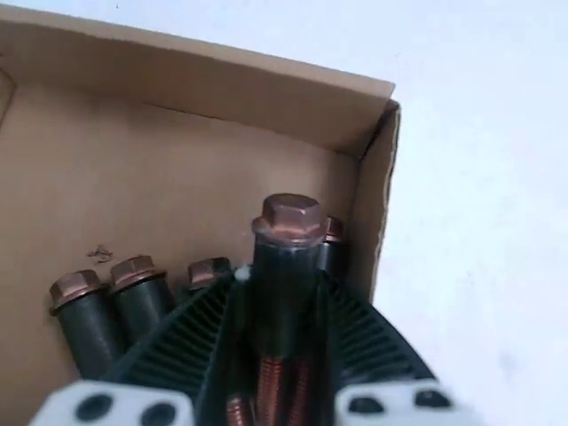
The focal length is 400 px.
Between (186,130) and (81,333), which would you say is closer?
(81,333)

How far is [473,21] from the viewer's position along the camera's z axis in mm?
185

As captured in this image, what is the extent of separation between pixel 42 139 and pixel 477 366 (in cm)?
19.6

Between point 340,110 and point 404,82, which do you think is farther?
point 404,82

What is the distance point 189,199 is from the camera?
16.4cm

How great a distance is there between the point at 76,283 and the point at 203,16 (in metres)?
0.130

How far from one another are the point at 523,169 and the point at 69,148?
19.0cm

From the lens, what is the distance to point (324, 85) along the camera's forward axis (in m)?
0.134

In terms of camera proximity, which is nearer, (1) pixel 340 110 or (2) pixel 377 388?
(2) pixel 377 388

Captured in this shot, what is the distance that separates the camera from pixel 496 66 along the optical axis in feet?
0.588

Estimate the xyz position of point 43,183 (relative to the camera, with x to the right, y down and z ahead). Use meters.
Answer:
(-0.103, -0.012, 0.166)

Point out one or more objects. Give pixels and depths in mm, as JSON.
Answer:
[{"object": "sleeved bolt", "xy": [286, 222], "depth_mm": 105}]

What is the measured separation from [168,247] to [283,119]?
0.068 m

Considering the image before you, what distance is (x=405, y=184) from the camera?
6.57 inches

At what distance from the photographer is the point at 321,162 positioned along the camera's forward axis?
0.166 metres

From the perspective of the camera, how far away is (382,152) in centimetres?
13.8

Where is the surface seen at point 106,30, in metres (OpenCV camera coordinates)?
(-0.066, -0.064, 0.140)

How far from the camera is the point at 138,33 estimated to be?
0.140 m
